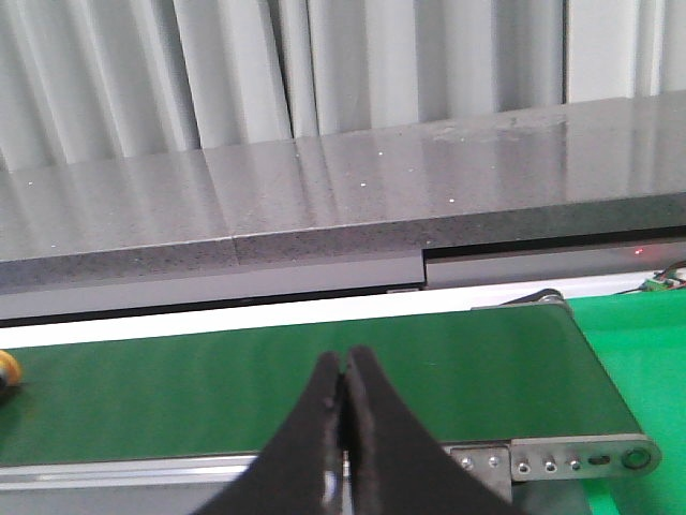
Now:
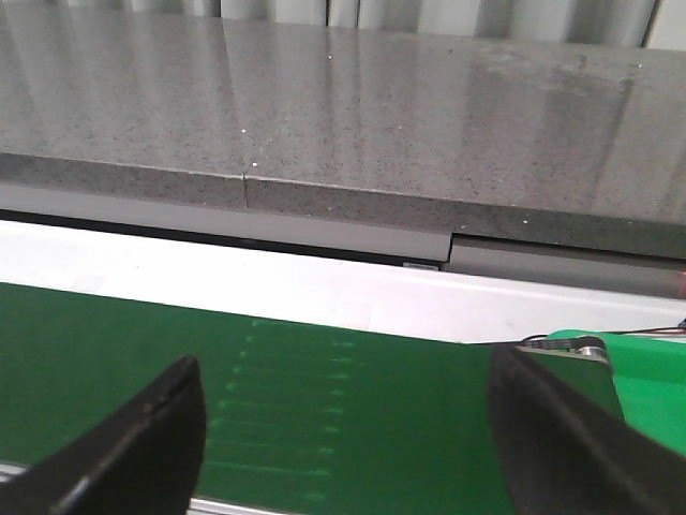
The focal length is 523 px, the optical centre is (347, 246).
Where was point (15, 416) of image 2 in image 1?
[47, 431]
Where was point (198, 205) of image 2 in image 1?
[196, 273]
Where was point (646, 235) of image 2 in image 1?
[585, 215]
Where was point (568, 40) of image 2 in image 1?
[499, 110]
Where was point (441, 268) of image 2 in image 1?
[421, 289]
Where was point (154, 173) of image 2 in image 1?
[154, 250]
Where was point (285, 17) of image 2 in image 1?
[257, 139]
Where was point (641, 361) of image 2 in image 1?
[607, 314]
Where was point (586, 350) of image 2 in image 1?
[545, 298]
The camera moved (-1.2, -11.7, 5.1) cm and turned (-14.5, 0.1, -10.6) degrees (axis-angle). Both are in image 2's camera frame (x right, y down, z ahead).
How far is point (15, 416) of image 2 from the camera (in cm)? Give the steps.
In image 1: (47, 431)
Lens distortion: small
Corrected for the turn = (47, 431) rotated by (14.5, -0.1, 10.6) degrees = (42, 238)
Parallax in y = 238 − 416 = -178 px
Pixels from centre = 238 − 246 = -8 px
Depth = (focal length × move down − pixels from centre × move ahead) ÷ parallax = (523 × (-11.7) − (-8) × 5.1) ÷ (-178) = (-6119.1 − (-40.8)) ÷ (-178) = -6078.3 ÷ (-178) = 34.1 cm
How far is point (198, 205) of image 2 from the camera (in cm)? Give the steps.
In image 1: (196, 273)
Lens distortion: small
Corrected for the turn = (196, 273) rotated by (14.5, -0.1, 10.6) degrees = (201, 110)
Parallax in y = 110 − 205 = -95 px
Pixels from centre = 110 − 246 = -136 px
Depth = (focal length × move down − pixels from centre × move ahead) ÷ parallax = (523 × (-11.7) − (-136) × 5.1) ÷ (-95) = (-6119.1 − (-693.6)) ÷ (-95) = -5425.5 ÷ (-95) = 57.1 cm
